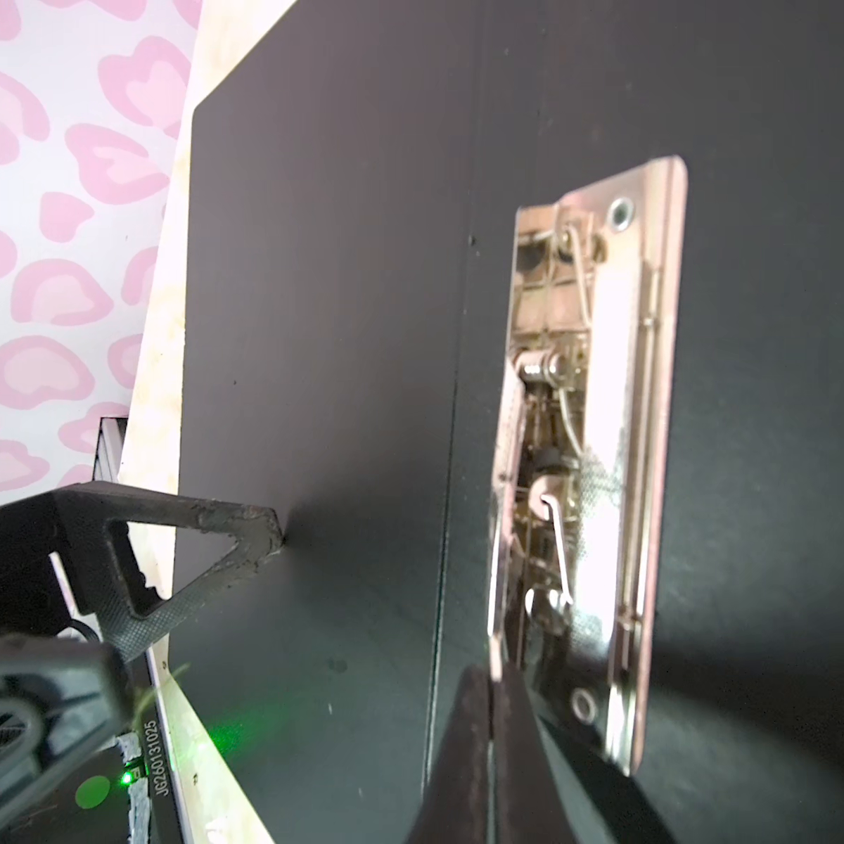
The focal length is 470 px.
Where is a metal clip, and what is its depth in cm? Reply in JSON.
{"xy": [578, 472], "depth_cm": 9.2}
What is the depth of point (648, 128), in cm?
8.6
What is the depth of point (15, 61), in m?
0.32
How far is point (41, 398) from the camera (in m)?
0.43
